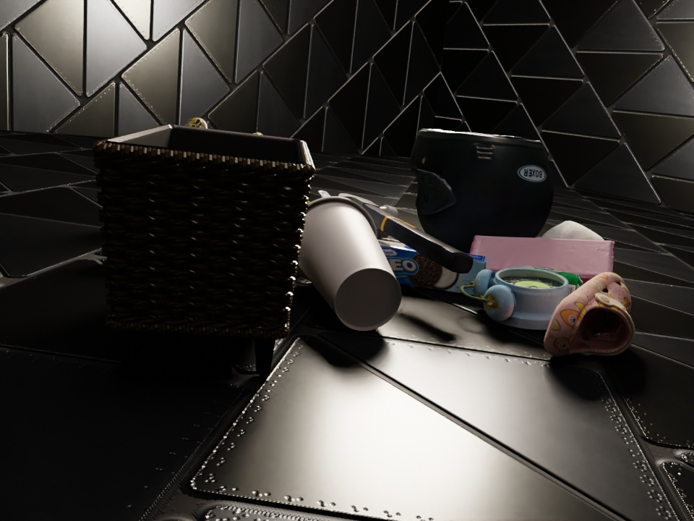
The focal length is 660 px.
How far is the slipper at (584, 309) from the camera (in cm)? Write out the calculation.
Edges: (545, 330), (635, 330)
Actual span parallel to the image plane ≈ 10.9 cm
Span in pixels = 635 - 545 = 90 px
Depth = focal length * actual span / span in pixels = 660 * 10.9 / 90 = 79.9 cm
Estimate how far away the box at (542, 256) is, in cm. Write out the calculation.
Edges: (469, 253), (613, 259)
Actual span parallel to the image plane ≈ 23.4 cm
Span in pixels = sqrt((613 - 469)^2 + (259 - 253)^2) = 144 px
Depth = focal length * actual span / span in pixels = 660 * 23.4 / 144 = 107.2 cm
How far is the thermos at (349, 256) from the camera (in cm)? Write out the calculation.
Edges: (316, 199), (375, 329)
Actual span parallel to the image plane ≈ 18.7 cm
Span in pixels = sqrt((375 - 316)^2 + (329 - 199)^2) = 143 px
Depth = focal length * actual span / span in pixels = 660 * 18.7 / 143 = 86.3 cm
